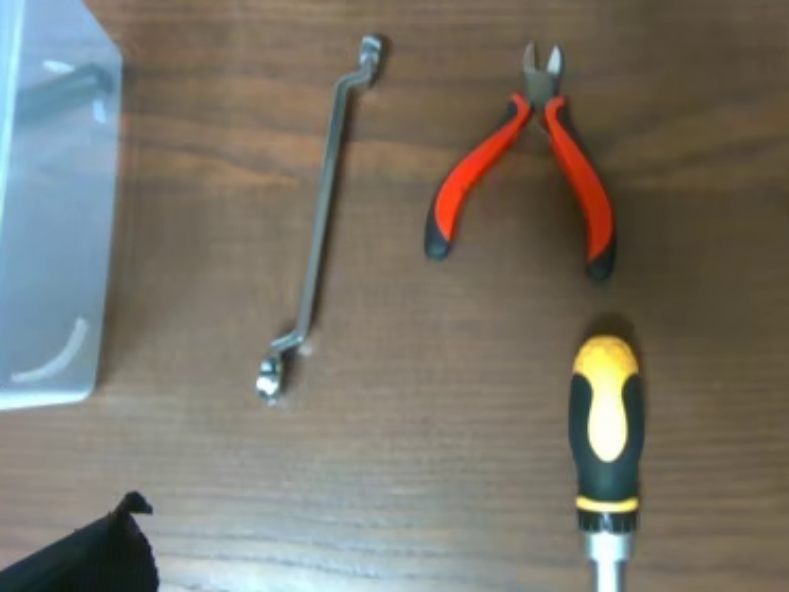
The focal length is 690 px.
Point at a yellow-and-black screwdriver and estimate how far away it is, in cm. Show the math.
Pixel: (605, 376)
Edge pixels: (577, 490), (637, 490)
Apparent span = 637 - 577 = 60 px
Physical span ~ 2.3 cm
Depth = focal length * physical span / apparent span = 690 * 2.3 / 60 = 26.4 cm
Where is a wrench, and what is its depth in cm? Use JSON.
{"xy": [370, 47], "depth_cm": 30.9}
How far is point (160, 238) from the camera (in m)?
0.301
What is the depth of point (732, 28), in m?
0.318
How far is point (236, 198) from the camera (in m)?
0.305
